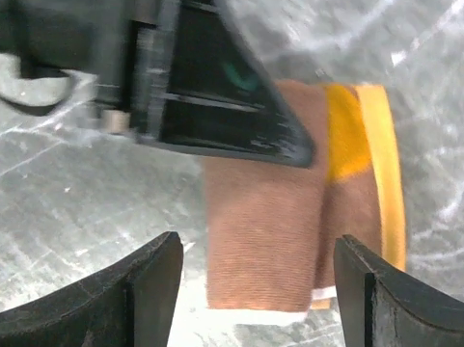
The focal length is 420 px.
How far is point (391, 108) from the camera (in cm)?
26.4
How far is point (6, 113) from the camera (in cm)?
32.2
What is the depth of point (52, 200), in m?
0.305
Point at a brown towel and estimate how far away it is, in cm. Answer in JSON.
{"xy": [284, 208], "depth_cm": 22.0}
